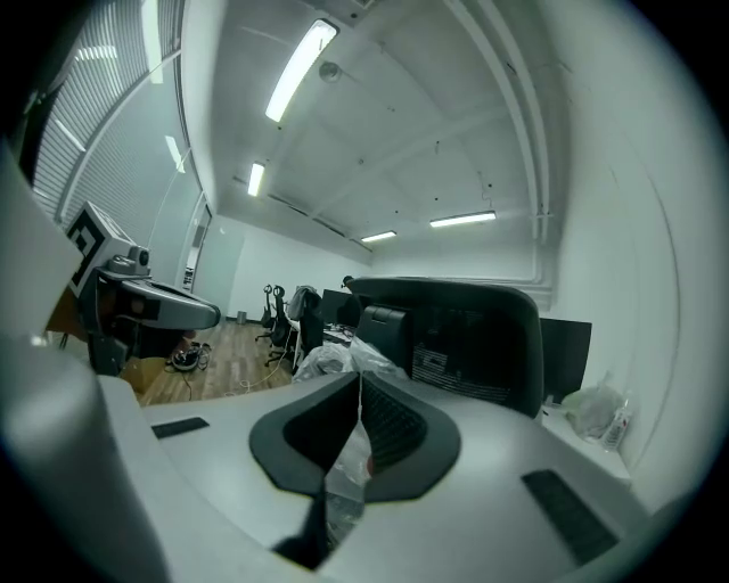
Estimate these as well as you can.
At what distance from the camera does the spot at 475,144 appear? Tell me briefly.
5.6ft from the camera.
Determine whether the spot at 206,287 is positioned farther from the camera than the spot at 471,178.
Yes
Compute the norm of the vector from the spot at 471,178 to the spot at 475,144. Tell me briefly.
Best guess: 2.3ft.
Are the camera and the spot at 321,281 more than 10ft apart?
Yes
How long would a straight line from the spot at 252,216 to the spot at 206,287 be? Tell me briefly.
7.2ft
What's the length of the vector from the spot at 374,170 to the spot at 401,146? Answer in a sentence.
They're about 2.2ft apart.
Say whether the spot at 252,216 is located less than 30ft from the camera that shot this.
Yes
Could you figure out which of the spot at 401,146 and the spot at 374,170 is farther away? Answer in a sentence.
The spot at 374,170 lies farther out.
